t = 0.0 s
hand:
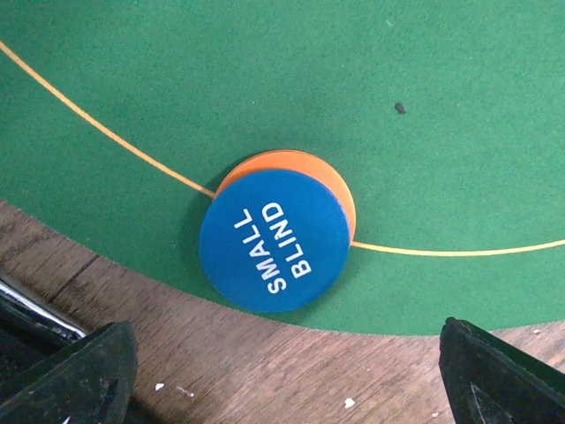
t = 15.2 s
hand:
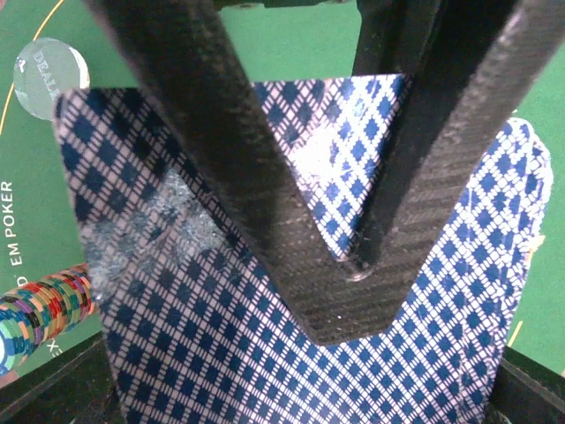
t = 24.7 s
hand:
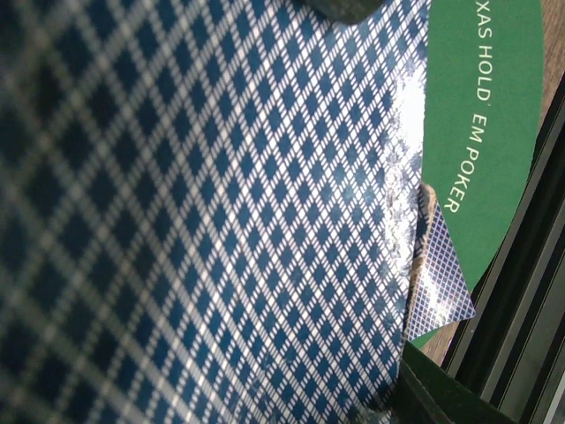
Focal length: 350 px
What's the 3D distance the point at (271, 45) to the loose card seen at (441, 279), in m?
Around 0.222 meters.
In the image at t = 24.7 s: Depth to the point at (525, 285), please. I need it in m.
Around 0.250 meters.
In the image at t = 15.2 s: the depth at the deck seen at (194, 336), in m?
Around 0.061 meters.
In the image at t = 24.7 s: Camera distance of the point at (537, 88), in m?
Around 0.247 meters.
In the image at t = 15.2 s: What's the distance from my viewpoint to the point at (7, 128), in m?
Around 0.278 meters.
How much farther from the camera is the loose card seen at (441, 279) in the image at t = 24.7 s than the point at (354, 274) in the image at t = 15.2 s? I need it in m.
0.175 meters.
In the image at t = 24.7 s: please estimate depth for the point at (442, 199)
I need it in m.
Around 0.234 meters.
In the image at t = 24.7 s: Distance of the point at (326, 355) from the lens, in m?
Around 0.057 meters.
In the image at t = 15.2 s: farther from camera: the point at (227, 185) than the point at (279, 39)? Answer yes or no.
No.
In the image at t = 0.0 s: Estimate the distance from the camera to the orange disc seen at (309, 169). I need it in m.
Around 0.110 meters.
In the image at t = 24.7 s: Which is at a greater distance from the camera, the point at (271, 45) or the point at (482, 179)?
The point at (482, 179).
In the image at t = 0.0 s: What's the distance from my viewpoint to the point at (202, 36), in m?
Around 0.099 meters.
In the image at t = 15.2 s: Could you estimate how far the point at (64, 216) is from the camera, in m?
Around 0.277 meters.
